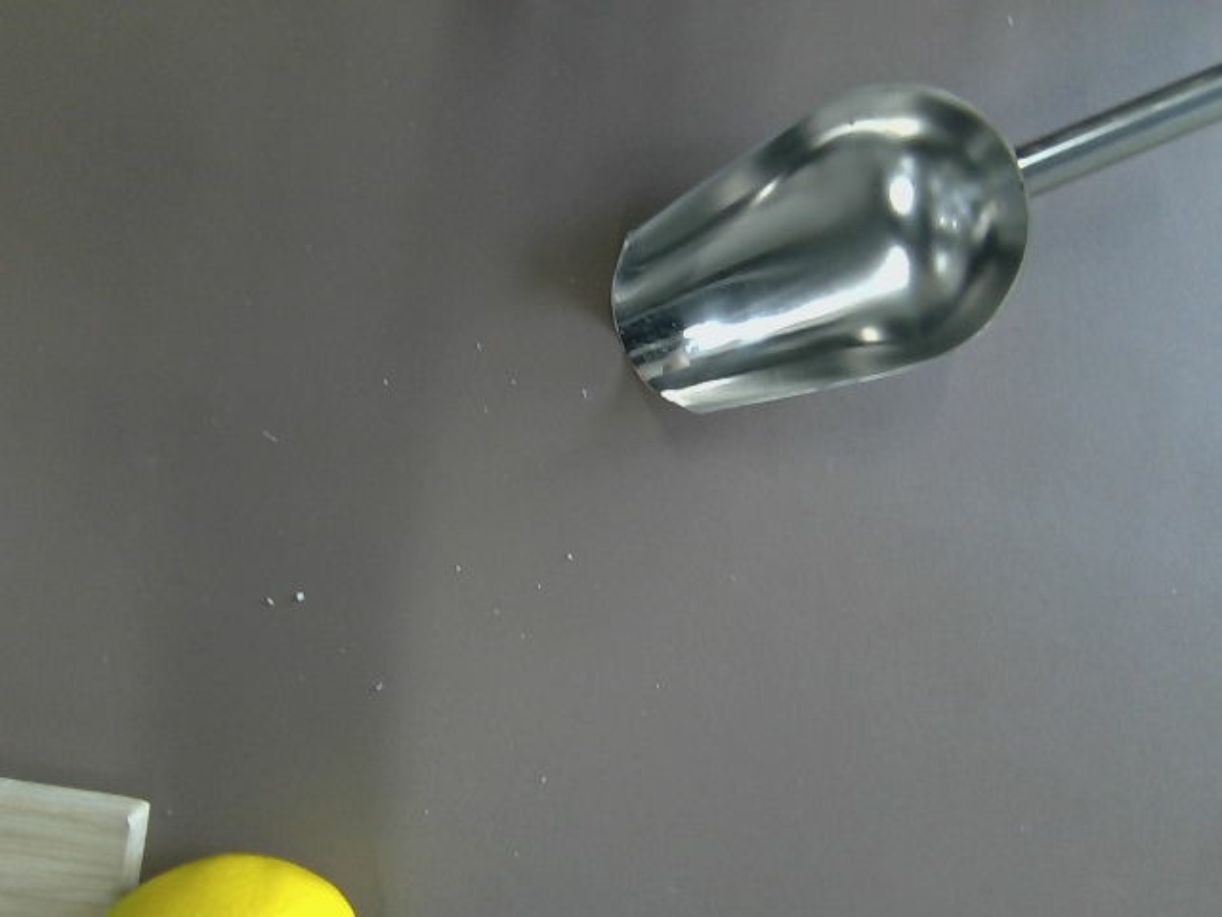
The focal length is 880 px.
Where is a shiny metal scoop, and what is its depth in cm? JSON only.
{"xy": [820, 247], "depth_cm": 32.6}
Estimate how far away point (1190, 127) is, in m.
0.31
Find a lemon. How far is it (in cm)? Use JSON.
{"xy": [235, 891], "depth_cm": 30.9}
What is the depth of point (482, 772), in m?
0.34
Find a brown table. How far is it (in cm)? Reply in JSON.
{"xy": [575, 629], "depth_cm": 34.4}
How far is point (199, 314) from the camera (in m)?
0.33
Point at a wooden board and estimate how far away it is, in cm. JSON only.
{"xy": [67, 833], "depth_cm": 32.6}
